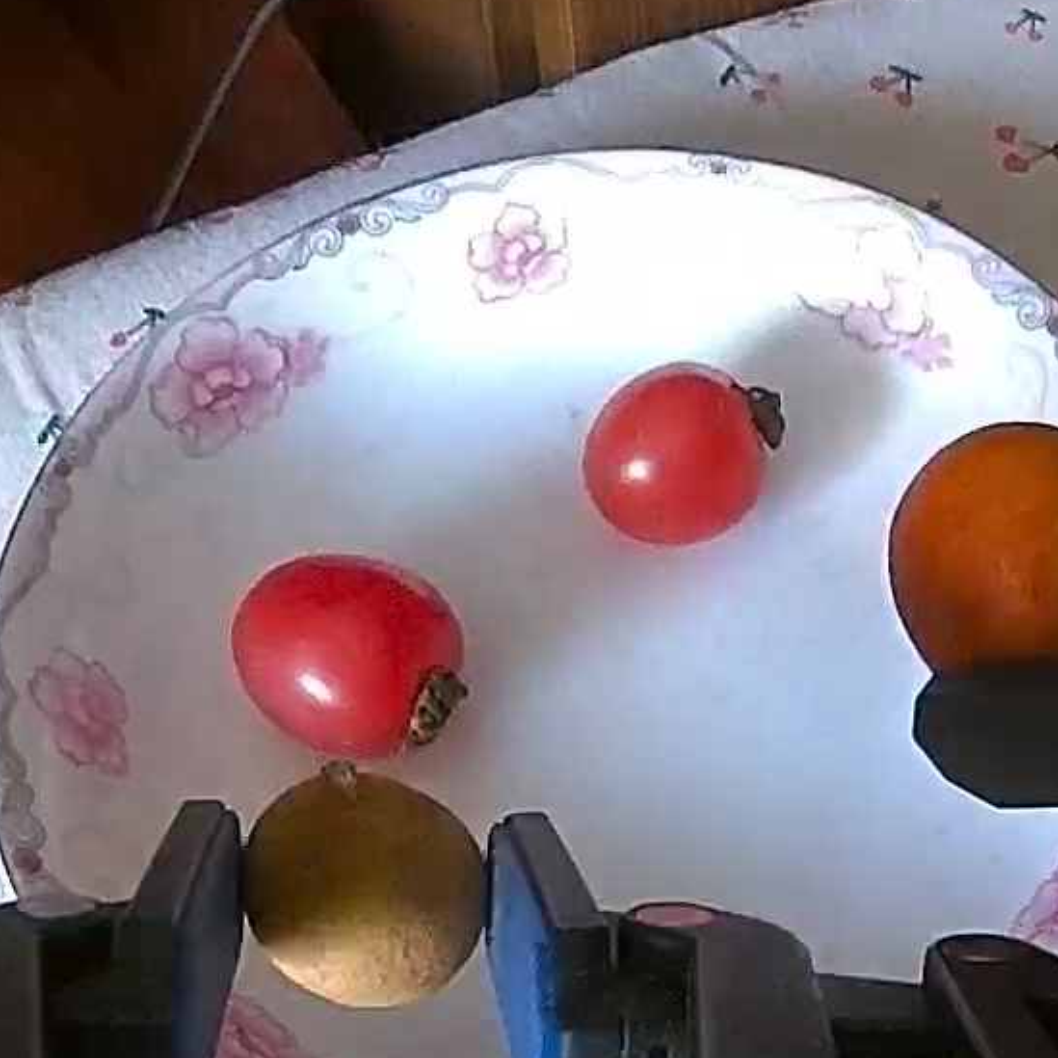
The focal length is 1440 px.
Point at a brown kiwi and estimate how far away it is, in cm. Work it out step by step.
Pixel: (361, 877)
Edge pixels: (311, 991), (412, 789)
Span in the image = √((412 − 311)² + (991 − 789)²) = 226 px
True span ≈ 2.5 cm
Depth = focal length × true span / span in the image = 1440 × 2.5 / 226 = 15.9 cm
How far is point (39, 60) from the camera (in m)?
0.350
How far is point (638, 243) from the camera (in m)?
0.252
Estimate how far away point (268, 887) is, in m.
0.153
